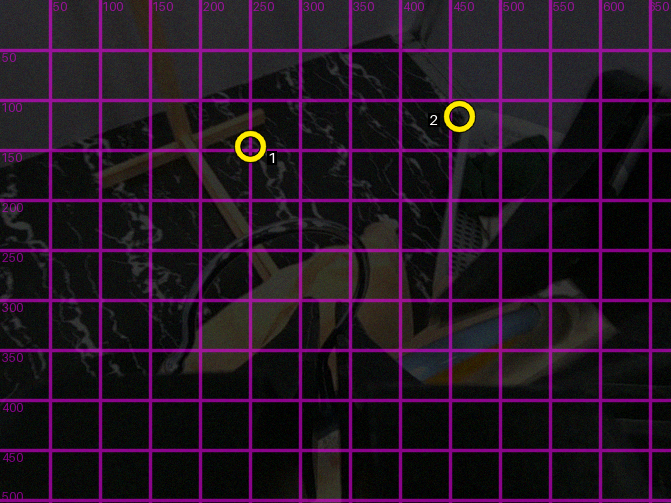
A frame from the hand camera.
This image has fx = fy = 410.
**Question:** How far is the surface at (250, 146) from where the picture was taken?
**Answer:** 66.3 cm

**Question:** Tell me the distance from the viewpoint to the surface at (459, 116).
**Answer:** 75.7 cm

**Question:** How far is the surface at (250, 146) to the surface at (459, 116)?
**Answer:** 39.0 cm

